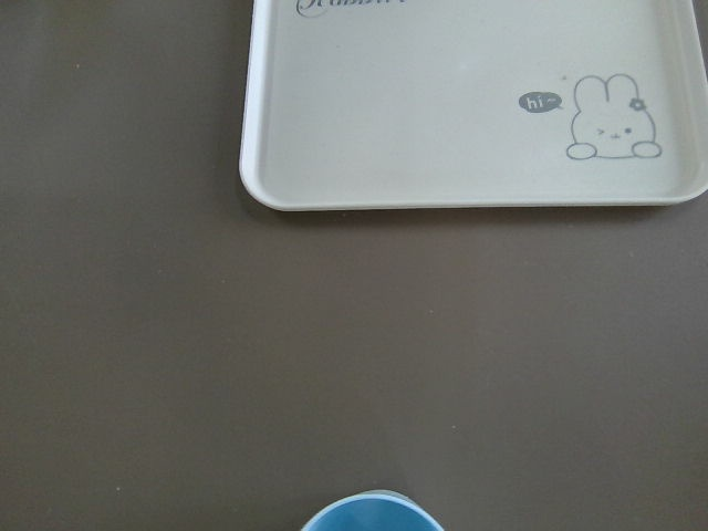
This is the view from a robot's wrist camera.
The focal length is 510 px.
How far off is the spot at (105,208) from whoever took this picture?
[A] 9.5 centimeters
[B] 18.5 centimeters
[C] 35.9 centimeters
Answer: C
I want to know how far the spot at (168,511) is from the camera.
[A] 30.1 centimeters
[B] 43.8 centimeters
Answer: A
Which of the spot at (147,38) and the spot at (253,261) is at the greater distance from the camera?
[A] the spot at (147,38)
[B] the spot at (253,261)
Answer: A
Could you estimate how far the spot at (195,27) is from the camera?
[A] 62.3 centimeters
[B] 98.7 centimeters
[C] 39.3 centimeters
Answer: C
Camera distance of the spot at (422,103)?
[A] 11.3 centimeters
[B] 35.8 centimeters
[C] 16.6 centimeters
[D] 24.4 centimeters
Answer: B
From where this photo was taken, how far away is the spot at (311,59)?
[A] 37.5 centimeters
[B] 80.1 centimeters
[C] 8.2 centimeters
[D] 17.6 centimeters
Answer: A
